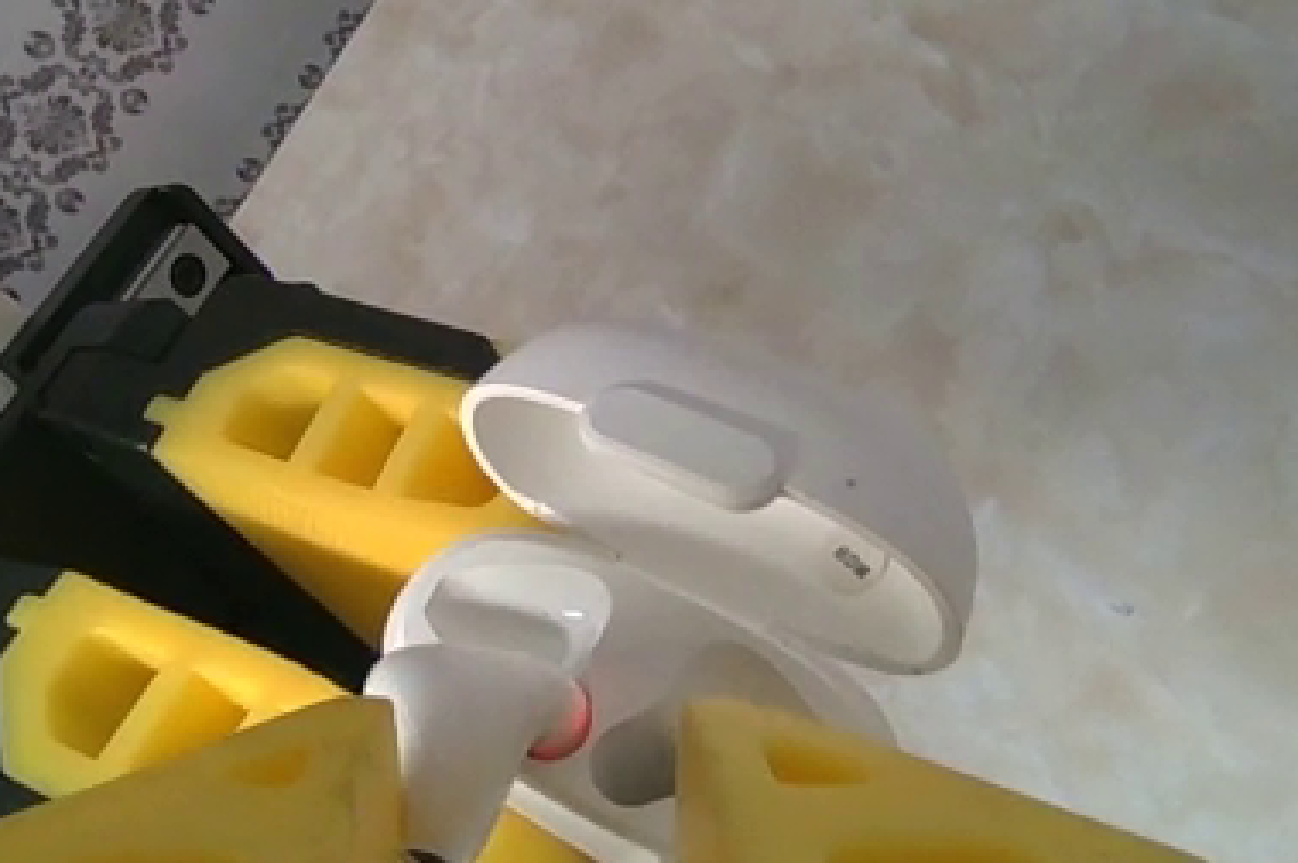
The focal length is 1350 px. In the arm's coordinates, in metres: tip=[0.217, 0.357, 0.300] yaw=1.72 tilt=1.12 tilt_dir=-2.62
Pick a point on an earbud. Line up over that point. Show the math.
Earbud: at (477, 707)
Going straight down, the gripper lands at: (563, 768)
Offset right in the image ≈ -0.006 m
Offset up in the image ≈ 0.005 m
Image right, in the arm's axes = (cos(yaw), sin(yaw)) = (cos(1.72), sin(1.72)) = (-0.149, 0.989)
Image up, in the arm's axes = (-sin(yaw), cos(yaw)) = (-0.989, -0.149)
Move = offset right · image right + offset up · image up = -0.006 · (-0.149, 0.989) + 0.005 · (-0.989, -0.149) = (-0.004, -0.007) m
Target = tip + move = (0.217, 0.357) + (-0.004, -0.007) = (0.213, 0.350) m
Distance to move = √((-0.004)² + (-0.007)²) = 0.008 m
Lined up already (within 0.02 m)? 0.008 < 0.02, so yes
